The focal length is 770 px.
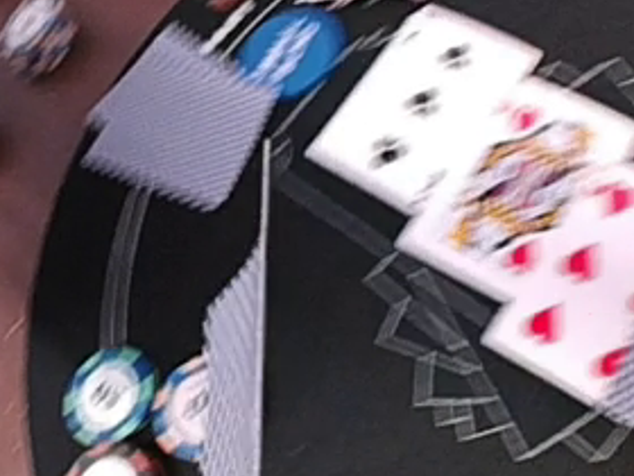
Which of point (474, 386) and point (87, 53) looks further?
point (87, 53)

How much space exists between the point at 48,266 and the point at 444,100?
0.20 metres

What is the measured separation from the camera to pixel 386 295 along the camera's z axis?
0.29 m

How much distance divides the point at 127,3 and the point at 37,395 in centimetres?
22.4

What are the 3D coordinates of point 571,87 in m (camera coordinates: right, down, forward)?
(0.106, -0.060, 0.301)

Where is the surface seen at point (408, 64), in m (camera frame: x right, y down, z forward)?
(0.041, -0.075, 0.330)

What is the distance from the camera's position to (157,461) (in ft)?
0.97

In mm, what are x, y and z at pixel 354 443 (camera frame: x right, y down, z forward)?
(14, 74, 274)

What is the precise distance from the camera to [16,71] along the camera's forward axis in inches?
16.69

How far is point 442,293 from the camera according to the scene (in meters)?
0.29

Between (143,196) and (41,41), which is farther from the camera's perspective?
(41,41)

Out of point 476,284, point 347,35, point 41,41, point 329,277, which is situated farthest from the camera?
point 41,41

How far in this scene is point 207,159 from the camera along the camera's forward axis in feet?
1.13

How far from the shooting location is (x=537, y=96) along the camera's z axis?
0.992ft

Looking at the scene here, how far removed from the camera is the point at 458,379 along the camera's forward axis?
271 mm

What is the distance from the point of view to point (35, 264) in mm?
359

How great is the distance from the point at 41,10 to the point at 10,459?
249 millimetres

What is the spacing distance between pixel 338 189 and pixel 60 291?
13.9 cm

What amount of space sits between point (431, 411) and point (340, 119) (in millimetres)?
132

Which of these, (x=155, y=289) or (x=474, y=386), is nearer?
(x=474, y=386)

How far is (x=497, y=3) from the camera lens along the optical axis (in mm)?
329

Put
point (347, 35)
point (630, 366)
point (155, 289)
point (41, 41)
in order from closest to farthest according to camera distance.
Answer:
point (630, 366)
point (155, 289)
point (347, 35)
point (41, 41)
